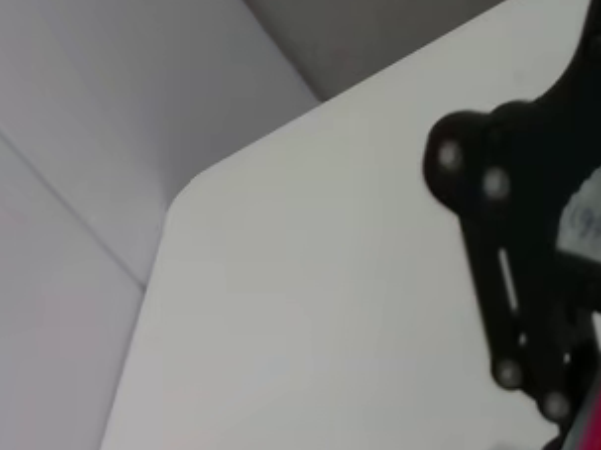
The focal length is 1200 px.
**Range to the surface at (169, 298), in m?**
0.570 m.

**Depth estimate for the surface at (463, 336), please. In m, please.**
0.407 m.

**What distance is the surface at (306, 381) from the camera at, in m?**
0.445 m.

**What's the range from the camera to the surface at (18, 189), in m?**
0.549 m.

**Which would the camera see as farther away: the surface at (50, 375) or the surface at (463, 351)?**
The surface at (50, 375).

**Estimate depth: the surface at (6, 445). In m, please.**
0.488 m.

